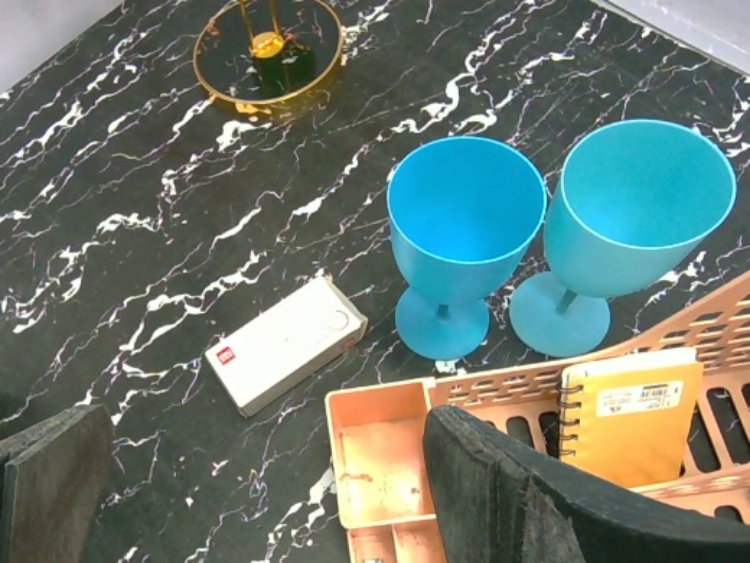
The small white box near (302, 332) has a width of 2.4 in.
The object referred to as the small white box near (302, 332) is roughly 4.5 in long.
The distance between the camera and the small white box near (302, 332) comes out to 17.2 in.
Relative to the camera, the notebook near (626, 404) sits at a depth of 13.7 in.
